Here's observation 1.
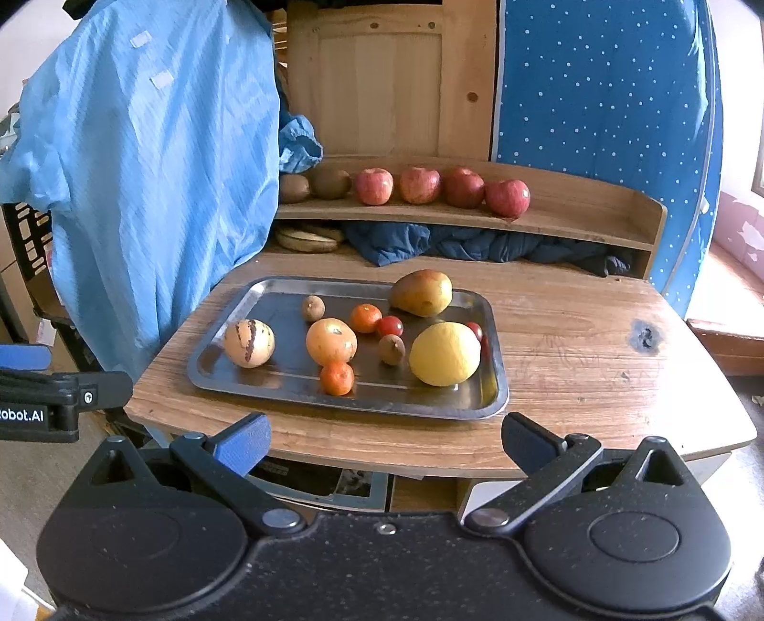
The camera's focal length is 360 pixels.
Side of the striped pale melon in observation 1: left.
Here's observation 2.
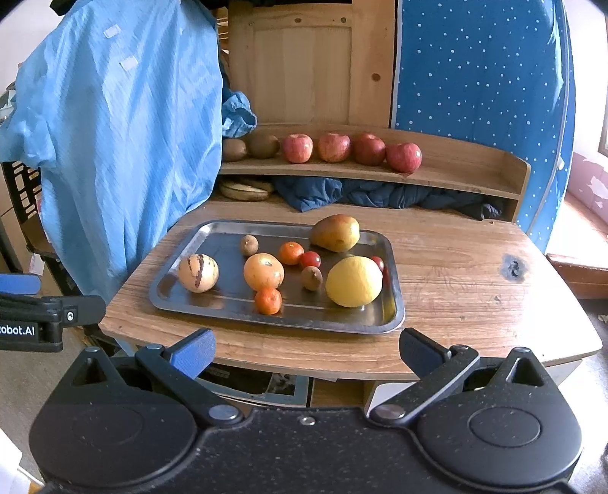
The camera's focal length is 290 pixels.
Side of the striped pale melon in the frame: left.
